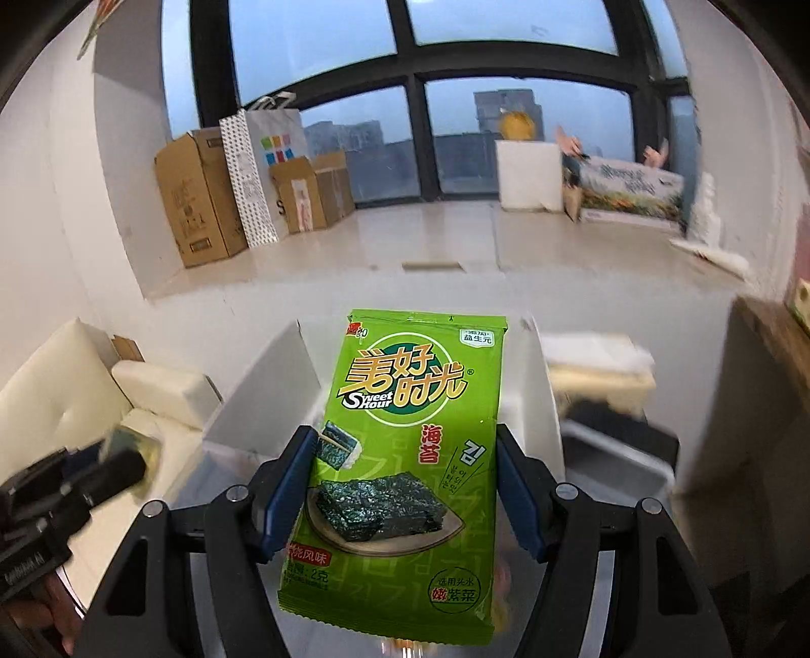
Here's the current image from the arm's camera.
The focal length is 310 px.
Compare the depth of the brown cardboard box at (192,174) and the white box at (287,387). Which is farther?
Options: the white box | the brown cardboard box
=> the brown cardboard box
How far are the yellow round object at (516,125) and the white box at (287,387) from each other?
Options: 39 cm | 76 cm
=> 76 cm
